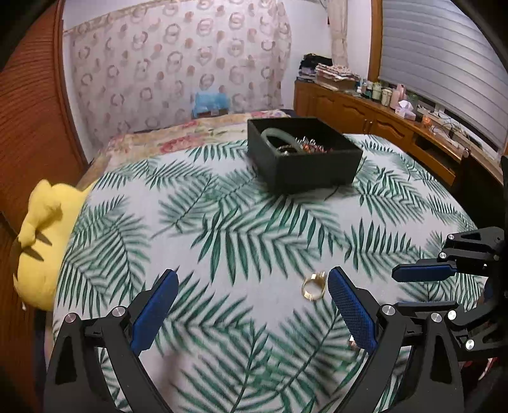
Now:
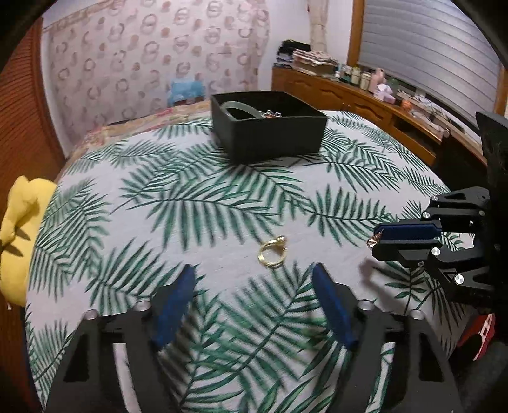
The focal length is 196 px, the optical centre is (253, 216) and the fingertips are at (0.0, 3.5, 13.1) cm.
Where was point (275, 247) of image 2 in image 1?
[316, 282]
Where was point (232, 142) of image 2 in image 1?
[274, 176]
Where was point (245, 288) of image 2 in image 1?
[290, 319]
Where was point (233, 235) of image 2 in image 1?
[278, 269]
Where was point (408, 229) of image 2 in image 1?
[425, 270]
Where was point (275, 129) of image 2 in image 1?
[315, 163]
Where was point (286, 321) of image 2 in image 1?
[324, 347]
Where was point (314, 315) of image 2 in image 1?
[347, 342]
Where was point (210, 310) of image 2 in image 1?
[258, 339]
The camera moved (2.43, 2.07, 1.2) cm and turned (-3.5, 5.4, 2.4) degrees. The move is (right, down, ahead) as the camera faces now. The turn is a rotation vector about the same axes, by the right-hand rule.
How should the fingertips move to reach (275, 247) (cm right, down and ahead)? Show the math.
Match in image 1: (316, 282)
Lens distortion: too large to triangulate
Depth ≈ 15.5 cm
Right of the camera = (x - centre x) * depth / focal length = (275 - 253) * 15.5 / 196 = 1.7 cm
Down from the camera = (y - centre y) * depth / focal length = (247 - 216) * 15.5 / 196 = 2.5 cm
From the fingertips = (right, down, depth) - fingertips = (1.7, 2.5, 15.5) - (0.0, 3.5, 13.1) = (1.7, -1.0, 2.4) cm
Would closing now pinch that exact spot? no
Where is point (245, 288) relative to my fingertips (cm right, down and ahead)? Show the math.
Match in image 1: (290, 319)
Lens distortion: too large to triangulate
Depth ≈ 13.2 cm
Right of the camera ≈ -0.6 cm
Down from the camera ≈ 5.1 cm
From the fingertips = (right, down, depth) - fingertips = (-0.6, 5.1, 13.2) - (0.0, 3.5, 13.1) = (-0.6, 1.6, 0.1) cm
Would closing now pinch that exact spot? maybe
